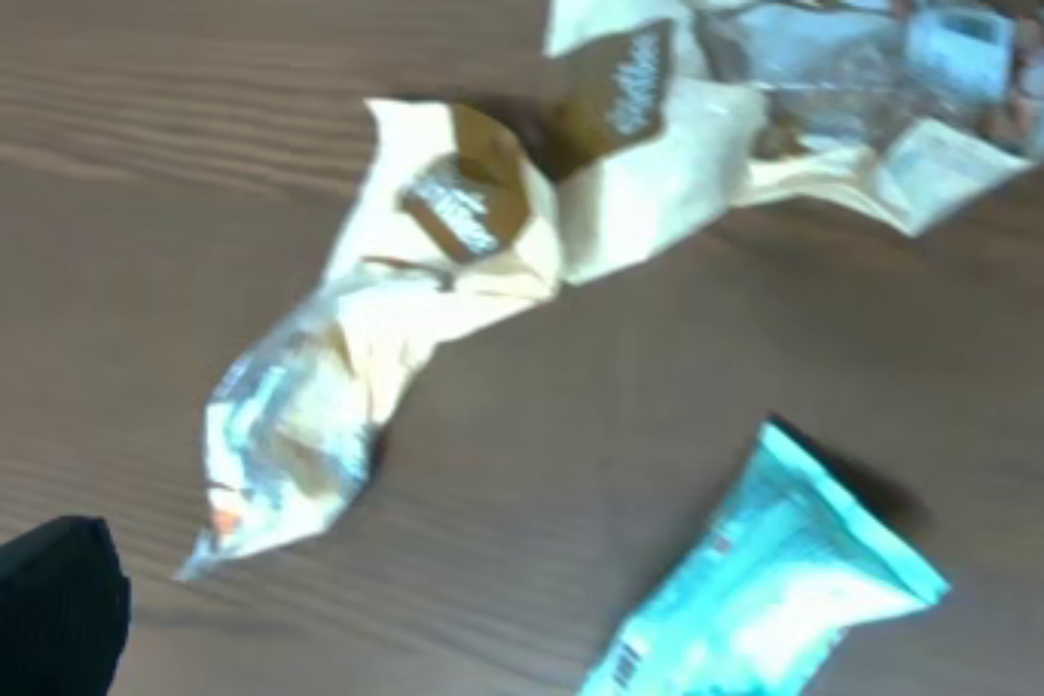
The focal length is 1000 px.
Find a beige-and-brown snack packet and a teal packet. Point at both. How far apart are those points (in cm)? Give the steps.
Beige-and-brown snack packet: at (444, 261), depth ≈ 39.0 cm
Teal packet: at (798, 572), depth ≈ 33.6 cm
Difference across the image ≈ 16.5 cm
Depth difference = 39.0 - 33.6 = 5.4 cm
Distance = sqrt(difference across the image^2 + depth difference^2) = sqrt(16.5^2 + 5.4^2) = 17.4 cm
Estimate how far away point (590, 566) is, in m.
0.39
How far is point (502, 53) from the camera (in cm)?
47.0
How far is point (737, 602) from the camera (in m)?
0.34
